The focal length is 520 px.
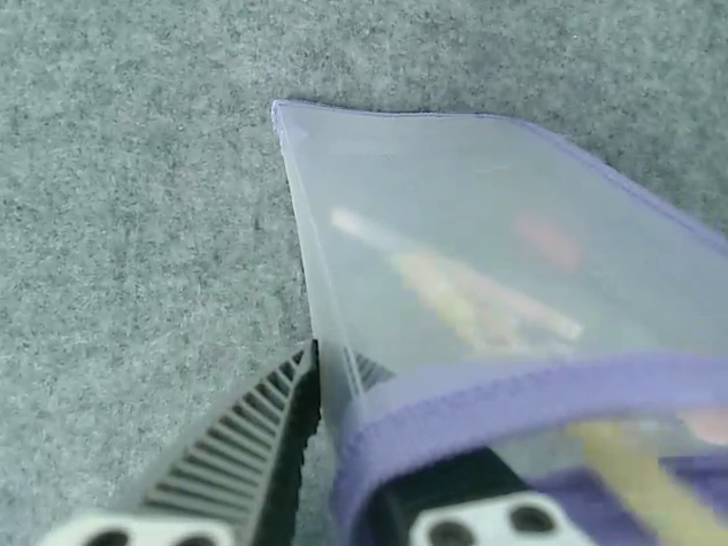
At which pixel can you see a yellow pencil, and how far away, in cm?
[439, 293], 19.2 cm

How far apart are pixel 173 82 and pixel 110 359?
0.14 m

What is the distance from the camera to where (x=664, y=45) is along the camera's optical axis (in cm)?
28.6

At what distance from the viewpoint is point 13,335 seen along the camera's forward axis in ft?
0.83

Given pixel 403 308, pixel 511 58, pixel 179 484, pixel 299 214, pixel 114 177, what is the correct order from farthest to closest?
1. pixel 511 58
2. pixel 114 177
3. pixel 299 214
4. pixel 403 308
5. pixel 179 484

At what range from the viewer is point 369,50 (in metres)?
0.27

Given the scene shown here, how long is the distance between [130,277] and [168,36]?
0.401 ft

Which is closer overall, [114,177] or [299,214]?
[299,214]

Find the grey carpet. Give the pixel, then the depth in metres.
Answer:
[135, 227], 0.259 metres

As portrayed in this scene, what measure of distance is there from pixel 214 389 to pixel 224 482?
0.21 m

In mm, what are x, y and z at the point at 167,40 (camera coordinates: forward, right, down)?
(261, -98, -116)

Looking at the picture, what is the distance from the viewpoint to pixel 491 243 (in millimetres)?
195

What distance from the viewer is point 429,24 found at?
0.27 metres

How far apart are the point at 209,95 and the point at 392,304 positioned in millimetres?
153

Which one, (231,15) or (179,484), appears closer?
(179,484)

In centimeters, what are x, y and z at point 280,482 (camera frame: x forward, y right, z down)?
(6.9, -1.1, 2.8)

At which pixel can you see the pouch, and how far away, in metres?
(456, 227), 0.193 metres

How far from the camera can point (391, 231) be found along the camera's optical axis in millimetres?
190

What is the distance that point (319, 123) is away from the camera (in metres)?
0.23

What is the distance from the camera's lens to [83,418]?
257 millimetres
